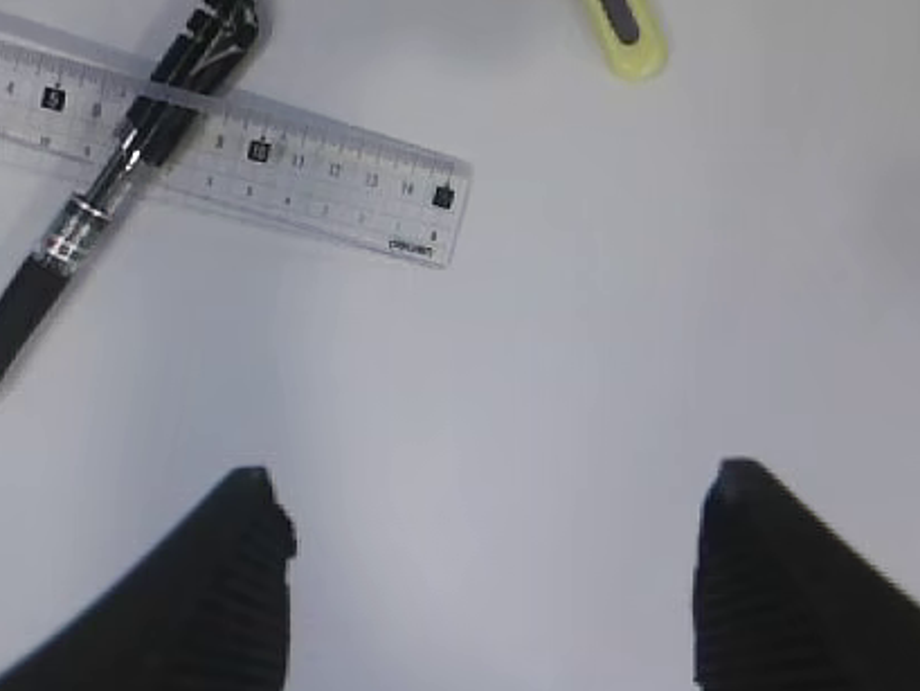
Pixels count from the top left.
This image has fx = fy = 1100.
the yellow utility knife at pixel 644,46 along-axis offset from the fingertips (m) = 0.192
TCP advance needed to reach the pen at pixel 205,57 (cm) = 17.8
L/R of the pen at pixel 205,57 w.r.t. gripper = left
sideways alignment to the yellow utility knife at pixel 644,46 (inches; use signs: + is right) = +1.8
